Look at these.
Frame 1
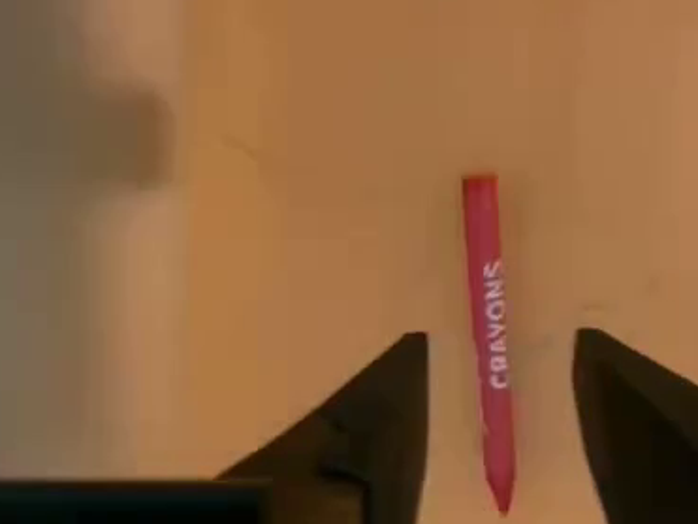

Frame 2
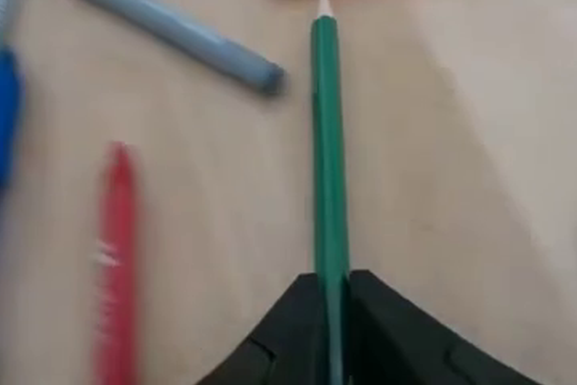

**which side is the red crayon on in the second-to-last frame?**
right

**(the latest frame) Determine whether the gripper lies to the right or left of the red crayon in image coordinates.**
right

